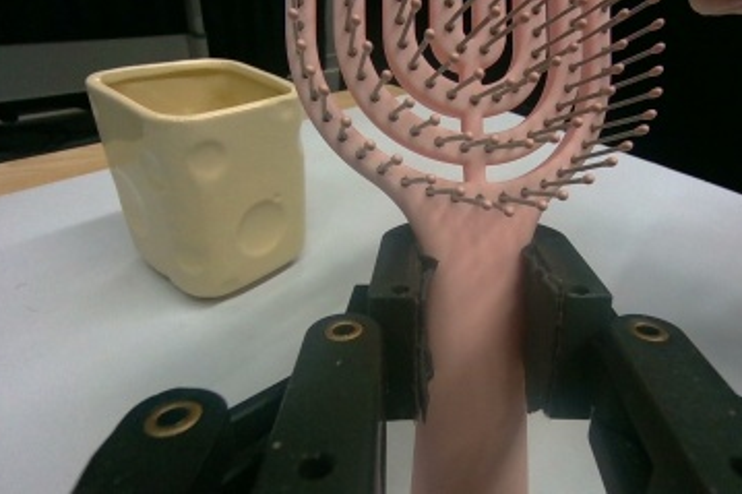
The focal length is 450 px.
estimated depth of the cream square cup: 7.7 inches
the hairbrush distance to camera: 3.3 inches
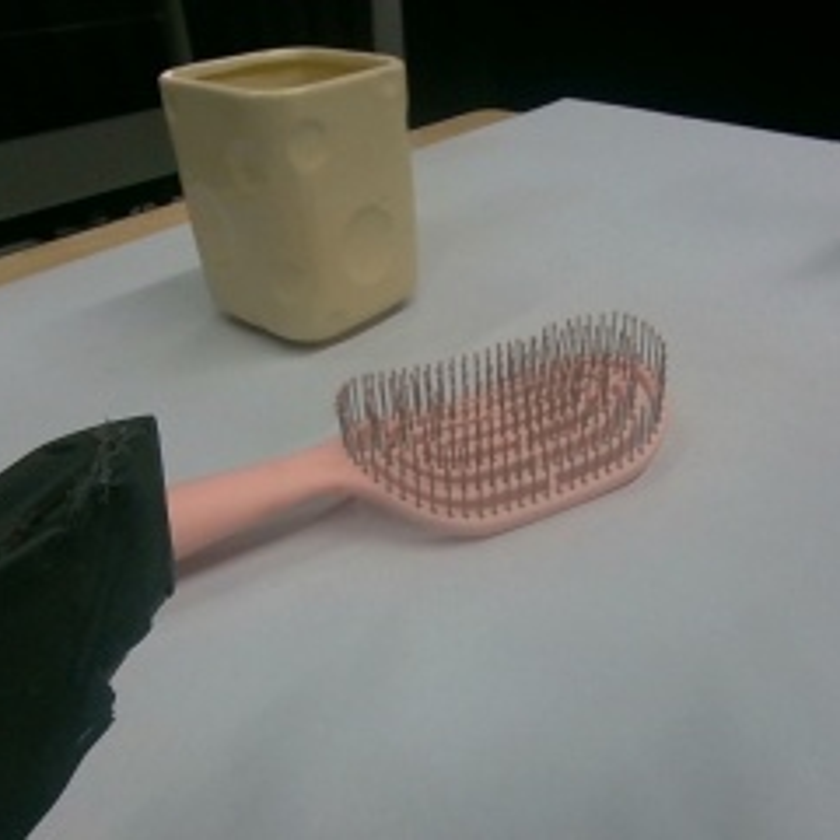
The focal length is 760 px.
estimated depth of the cup: 11.2 inches
the hairbrush distance to camera: 10.5 inches
